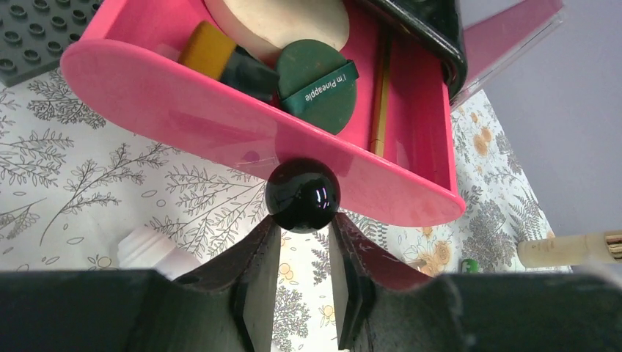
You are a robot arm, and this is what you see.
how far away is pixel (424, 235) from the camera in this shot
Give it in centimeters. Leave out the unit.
40.0

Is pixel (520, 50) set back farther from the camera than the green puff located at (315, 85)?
Yes

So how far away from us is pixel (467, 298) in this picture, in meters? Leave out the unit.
0.032

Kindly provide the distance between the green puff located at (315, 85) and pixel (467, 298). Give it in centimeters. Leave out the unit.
13.5

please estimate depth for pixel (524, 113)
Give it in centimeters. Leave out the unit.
63.2

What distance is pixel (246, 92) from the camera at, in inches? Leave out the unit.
5.3

